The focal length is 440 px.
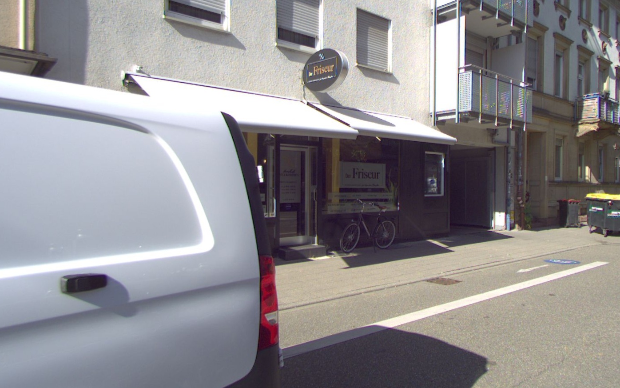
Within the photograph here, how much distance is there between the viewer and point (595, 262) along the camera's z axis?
8.91m

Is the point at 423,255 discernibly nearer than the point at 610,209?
Yes

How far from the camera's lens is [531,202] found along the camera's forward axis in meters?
14.8

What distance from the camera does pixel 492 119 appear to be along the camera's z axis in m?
11.7

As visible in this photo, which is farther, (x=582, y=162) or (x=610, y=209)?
(x=582, y=162)

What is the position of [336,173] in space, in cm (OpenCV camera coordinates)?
(65, -45, 1005)

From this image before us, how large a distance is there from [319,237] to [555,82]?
1261 cm

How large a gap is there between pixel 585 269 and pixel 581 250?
3.03 metres

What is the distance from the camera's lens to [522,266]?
8.68 metres

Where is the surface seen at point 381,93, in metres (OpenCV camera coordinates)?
(1.82, -2.41, 10.80)

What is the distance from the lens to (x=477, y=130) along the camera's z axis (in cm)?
1341

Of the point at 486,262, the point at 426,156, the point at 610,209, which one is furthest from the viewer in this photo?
the point at 610,209

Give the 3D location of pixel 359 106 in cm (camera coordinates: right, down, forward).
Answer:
(120, -195, 1017)

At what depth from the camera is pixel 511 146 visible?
14.4 meters

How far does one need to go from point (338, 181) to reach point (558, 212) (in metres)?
11.2

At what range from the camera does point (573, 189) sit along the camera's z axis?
1753cm

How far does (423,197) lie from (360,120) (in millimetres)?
3955

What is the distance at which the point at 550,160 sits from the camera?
16.1 meters

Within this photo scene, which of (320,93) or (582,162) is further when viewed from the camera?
(582,162)

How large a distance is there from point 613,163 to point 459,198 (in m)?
10.2

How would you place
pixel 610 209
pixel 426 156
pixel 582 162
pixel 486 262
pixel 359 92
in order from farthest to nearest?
pixel 582 162
pixel 610 209
pixel 426 156
pixel 359 92
pixel 486 262

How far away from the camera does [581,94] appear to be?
712 inches

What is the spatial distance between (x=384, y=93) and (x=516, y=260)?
4880mm
